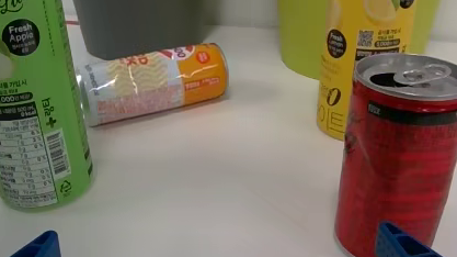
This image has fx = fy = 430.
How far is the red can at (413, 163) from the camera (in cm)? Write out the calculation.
True size ≈ 5.2 cm
Edges: (343, 152), (454, 171)
Size in the image = sqrt((454 - 343)^2 + (171 - 152)^2) = 113 px
Depth = focal length * true size / size in the image = 430 * 5.2 / 113 = 19.8 cm
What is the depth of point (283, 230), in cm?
25.9
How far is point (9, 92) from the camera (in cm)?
23.7
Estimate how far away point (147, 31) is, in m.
0.507
